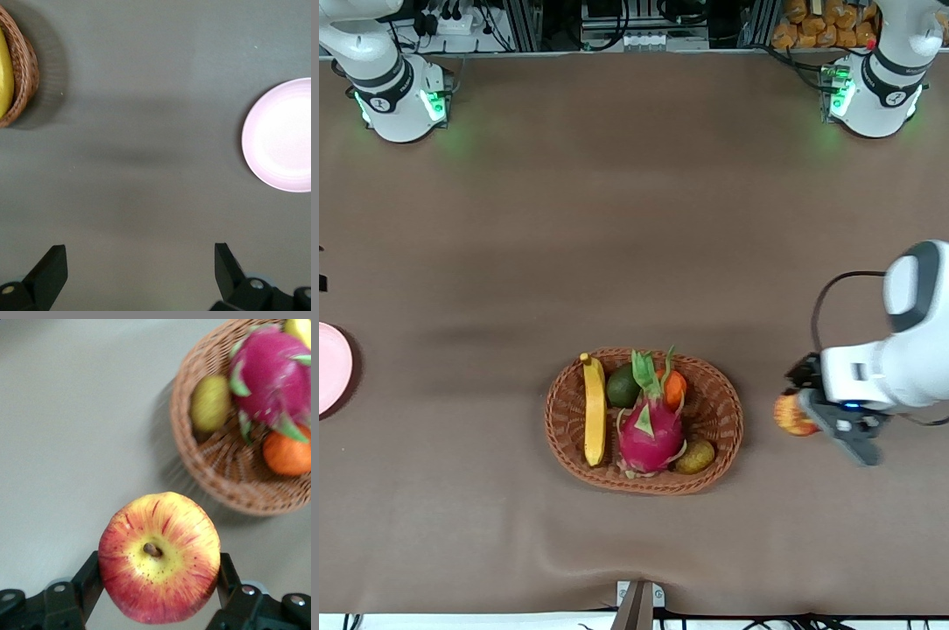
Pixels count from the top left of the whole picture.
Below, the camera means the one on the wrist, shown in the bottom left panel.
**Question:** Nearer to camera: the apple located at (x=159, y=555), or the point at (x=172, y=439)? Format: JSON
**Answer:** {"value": "apple located at (x=159, y=555)"}

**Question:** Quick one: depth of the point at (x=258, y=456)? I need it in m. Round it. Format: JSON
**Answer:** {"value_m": 0.35}

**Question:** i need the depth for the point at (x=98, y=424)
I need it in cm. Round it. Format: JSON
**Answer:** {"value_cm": 34}

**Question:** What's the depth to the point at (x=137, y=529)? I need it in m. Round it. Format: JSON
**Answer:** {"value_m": 0.13}

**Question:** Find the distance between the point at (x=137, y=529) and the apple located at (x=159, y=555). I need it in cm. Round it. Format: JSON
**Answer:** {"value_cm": 2}

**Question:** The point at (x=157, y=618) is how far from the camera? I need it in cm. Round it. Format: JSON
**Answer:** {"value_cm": 12}

